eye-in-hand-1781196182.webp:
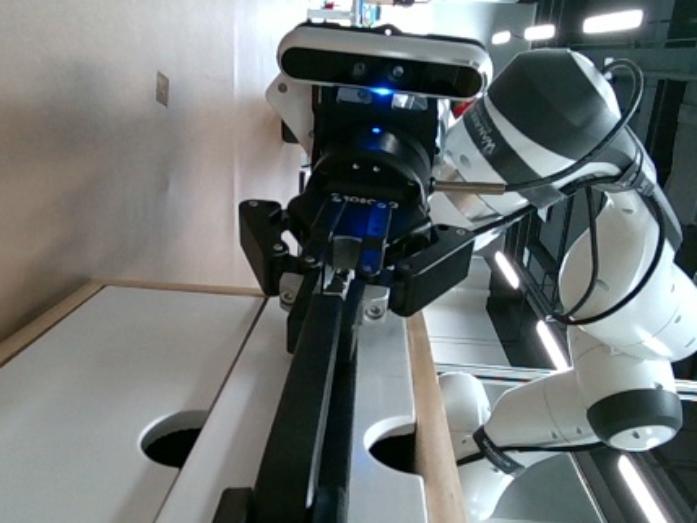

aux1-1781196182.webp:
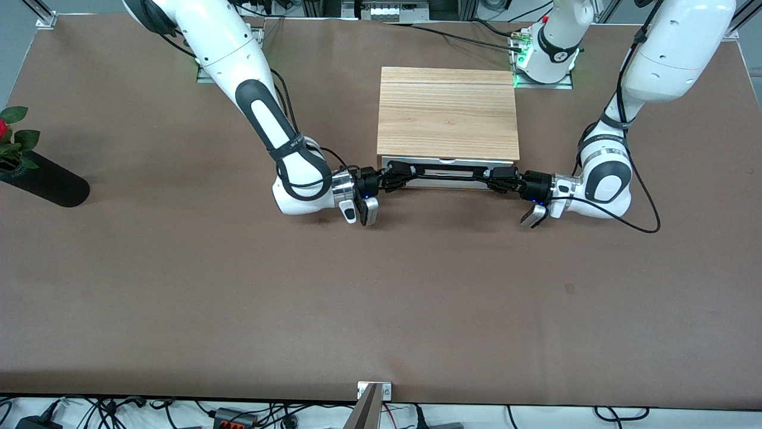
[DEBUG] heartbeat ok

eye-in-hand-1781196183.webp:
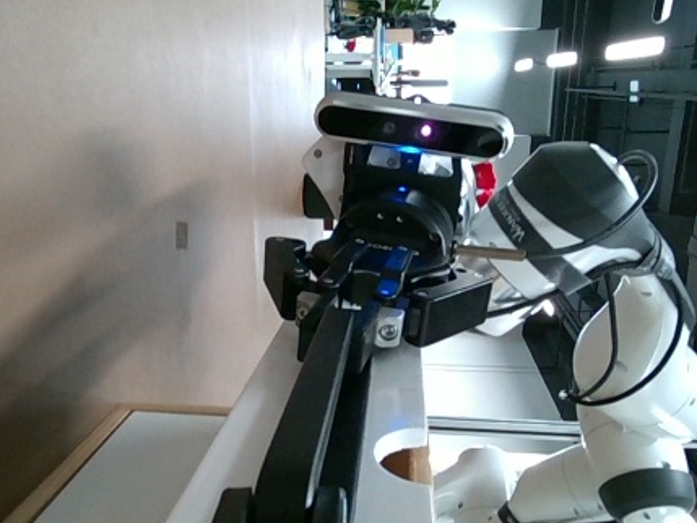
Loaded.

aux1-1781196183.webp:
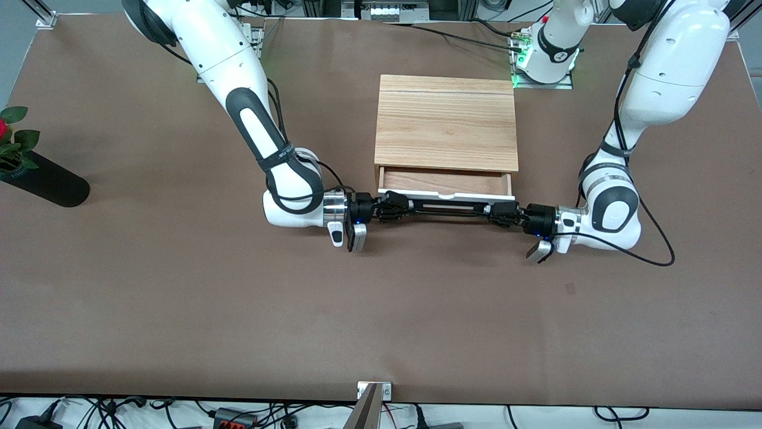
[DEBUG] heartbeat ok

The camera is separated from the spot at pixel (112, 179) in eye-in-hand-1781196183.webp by 408 millimetres.
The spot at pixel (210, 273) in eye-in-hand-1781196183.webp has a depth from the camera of 639 millimetres.
